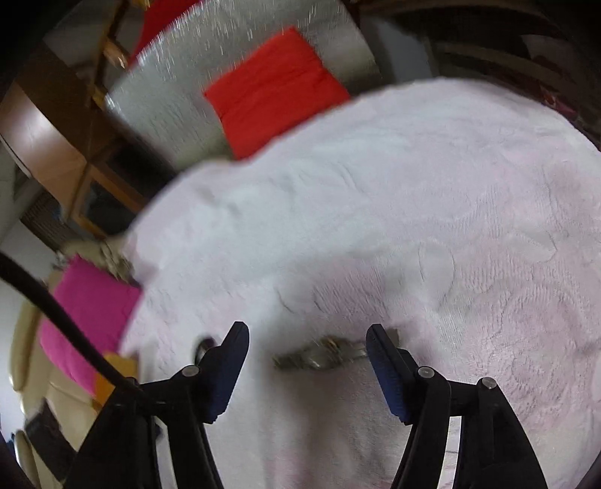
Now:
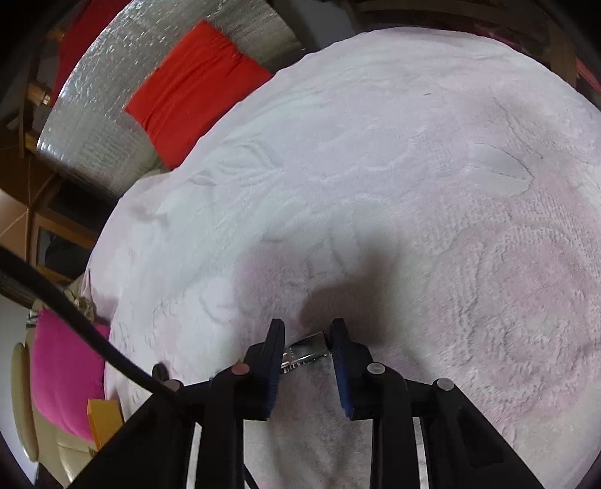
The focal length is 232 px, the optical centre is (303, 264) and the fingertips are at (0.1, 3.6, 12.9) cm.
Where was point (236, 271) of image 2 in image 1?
[319, 273]
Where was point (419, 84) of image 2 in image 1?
[488, 151]
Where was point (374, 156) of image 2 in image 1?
[445, 208]
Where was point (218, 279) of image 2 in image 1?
[299, 276]
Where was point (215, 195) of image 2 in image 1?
[297, 201]
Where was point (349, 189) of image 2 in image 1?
[424, 232]
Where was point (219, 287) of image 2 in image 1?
[299, 282]
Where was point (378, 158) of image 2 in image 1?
[447, 211]
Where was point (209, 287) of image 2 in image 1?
[287, 280]
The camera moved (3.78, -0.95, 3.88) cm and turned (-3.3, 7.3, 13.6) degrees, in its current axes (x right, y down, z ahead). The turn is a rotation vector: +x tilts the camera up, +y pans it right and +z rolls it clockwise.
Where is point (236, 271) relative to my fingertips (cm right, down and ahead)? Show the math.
Match in image 1: (319, 273)
Lens distortion: small
Without the rotation = (319, 273) rotated by (3.3, -7.3, -13.6) degrees = (290, 259)
Disparity in x = 290 - 236 = 54 px
Pixels from centre = 290 - 303 = -13 px
Depth = (focal length * move right - pixels from centre * move ahead) / disparity = (232 * 3.78 - (-13) * 3.88) / 54 = (876.96 - (-50.44)) / 54 = 927.4 / 54 = 17.2 cm
Right of the camera = (x - centre x) * depth / focal length = (236 - 303) * 17.2 / 232 = -5.0 cm
Down from the camera = (y - centre y) * depth / focal length = (271 - 264) * 17.2 / 232 = 0.5 cm
From the fingertips = (right, down, depth) - fingertips = (-5.0, 0.5, 17.2) - (0.1, 3.6, 12.9) = (-5.1, -3.1, 4.3) cm
Between the fingers? no
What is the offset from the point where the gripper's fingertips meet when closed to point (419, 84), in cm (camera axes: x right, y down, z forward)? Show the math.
Match in image 1: (488, 151)
Lens distortion: too large to triangulate
Estimated depth ~ 14.7 cm
Right of the camera ~ 10.9 cm
Down from the camera ~ -17.0 cm
From the fingertips = (right, down, depth) - fingertips = (10.9, -17.0, 14.7) - (0.1, 3.6, 12.9) = (10.8, -20.6, 1.8) cm
Between the fingers? no
